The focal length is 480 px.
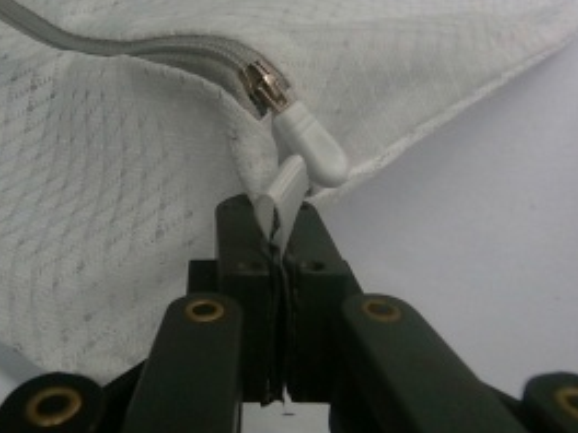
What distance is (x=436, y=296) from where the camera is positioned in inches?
6.85

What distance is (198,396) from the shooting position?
5.4 centimetres

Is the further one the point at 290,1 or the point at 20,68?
the point at 290,1

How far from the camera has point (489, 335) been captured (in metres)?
0.171

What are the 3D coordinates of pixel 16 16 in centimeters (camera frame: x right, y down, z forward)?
(-11.2, -8.3, 18.0)

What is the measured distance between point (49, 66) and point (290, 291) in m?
0.148

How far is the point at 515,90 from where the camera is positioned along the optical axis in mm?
229

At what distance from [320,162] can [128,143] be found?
0.279ft

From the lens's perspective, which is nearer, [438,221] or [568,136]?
[438,221]

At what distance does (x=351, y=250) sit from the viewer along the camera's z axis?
175 millimetres

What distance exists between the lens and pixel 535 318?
177 millimetres

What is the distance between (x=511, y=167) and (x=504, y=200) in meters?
0.017

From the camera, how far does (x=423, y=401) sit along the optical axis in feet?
0.181

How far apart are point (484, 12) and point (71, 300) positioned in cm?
22.9

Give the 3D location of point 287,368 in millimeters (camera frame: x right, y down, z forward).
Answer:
(0, 25, 80)

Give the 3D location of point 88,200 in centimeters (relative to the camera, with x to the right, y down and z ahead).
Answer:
(-6.8, -0.6, 15.4)

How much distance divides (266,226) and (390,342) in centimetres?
3.5

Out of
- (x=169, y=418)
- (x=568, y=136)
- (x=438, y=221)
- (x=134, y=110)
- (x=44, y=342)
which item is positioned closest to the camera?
(x=169, y=418)

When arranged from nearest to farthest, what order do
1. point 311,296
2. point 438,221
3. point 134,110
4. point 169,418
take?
point 169,418 < point 311,296 < point 134,110 < point 438,221

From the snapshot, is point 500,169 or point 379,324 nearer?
point 379,324

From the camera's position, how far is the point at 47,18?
0.602 ft

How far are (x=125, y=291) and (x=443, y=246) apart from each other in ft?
0.377

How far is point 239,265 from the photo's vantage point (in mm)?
79
